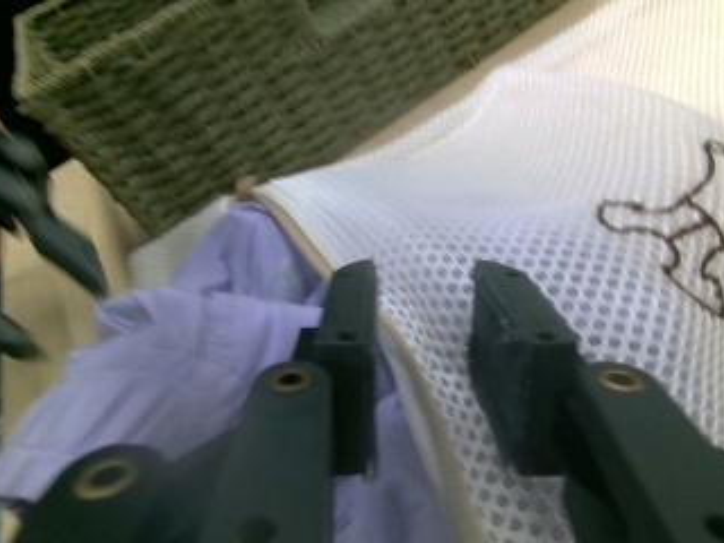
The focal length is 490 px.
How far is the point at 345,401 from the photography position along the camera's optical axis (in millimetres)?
76

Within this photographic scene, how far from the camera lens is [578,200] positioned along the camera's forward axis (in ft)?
0.675

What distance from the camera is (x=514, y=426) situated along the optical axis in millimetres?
77

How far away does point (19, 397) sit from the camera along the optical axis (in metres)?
0.285

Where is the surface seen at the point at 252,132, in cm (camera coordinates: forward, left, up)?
(29.6, 6.5, 8.3)

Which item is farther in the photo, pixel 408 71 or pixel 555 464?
pixel 408 71

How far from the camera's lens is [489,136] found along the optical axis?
275mm

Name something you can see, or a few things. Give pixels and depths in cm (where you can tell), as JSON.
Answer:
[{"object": "shirt", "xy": [209, 340]}, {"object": "basket", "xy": [218, 91], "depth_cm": 27.6}]

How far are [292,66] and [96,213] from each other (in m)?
0.221

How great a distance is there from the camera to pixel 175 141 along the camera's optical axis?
0.911 ft

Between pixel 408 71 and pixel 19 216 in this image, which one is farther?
pixel 408 71

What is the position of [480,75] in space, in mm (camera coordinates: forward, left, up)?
(338, -83, 136)

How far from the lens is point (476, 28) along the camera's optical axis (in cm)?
33.1

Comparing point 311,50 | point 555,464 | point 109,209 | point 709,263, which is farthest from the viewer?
point 109,209

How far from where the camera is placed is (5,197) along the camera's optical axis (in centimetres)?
20.3

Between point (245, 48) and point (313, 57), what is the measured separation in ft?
0.133

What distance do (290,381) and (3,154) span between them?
0.678 ft

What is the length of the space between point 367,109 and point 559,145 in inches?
5.20
